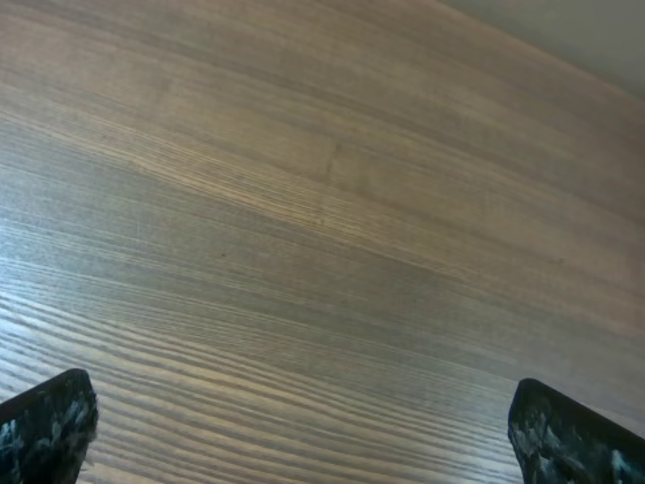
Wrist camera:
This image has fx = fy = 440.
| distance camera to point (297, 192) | 390 mm. |
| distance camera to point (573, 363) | 422 mm. |
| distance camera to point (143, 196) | 341 mm. |
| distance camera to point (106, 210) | 327 mm. |
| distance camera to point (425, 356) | 371 mm. |
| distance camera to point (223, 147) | 382 mm. |
